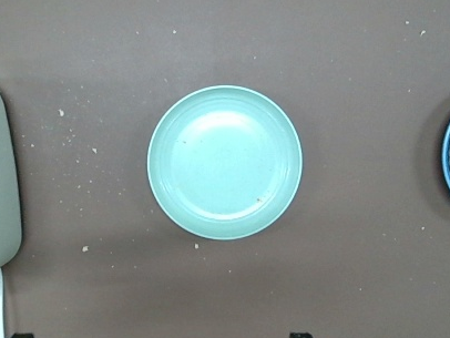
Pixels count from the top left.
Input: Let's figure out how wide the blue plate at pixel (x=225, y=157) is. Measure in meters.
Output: 0.198 meters
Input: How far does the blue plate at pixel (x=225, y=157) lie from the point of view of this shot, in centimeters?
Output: 56.8 centimeters
